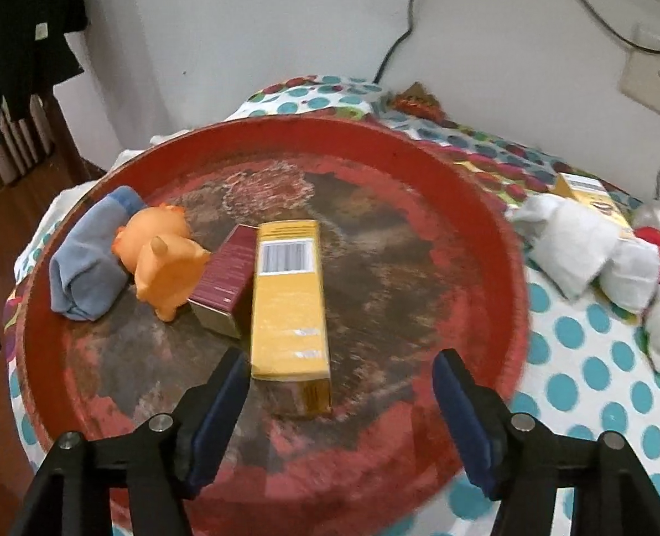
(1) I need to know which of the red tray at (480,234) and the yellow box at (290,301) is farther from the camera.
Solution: the red tray
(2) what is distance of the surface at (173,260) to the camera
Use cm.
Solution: approximately 17.4 centimeters
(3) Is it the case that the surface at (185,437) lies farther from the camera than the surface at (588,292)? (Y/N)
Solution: N
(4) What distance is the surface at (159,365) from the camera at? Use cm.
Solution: approximately 17.5 centimeters
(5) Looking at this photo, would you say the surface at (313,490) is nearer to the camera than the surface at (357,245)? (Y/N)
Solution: Y
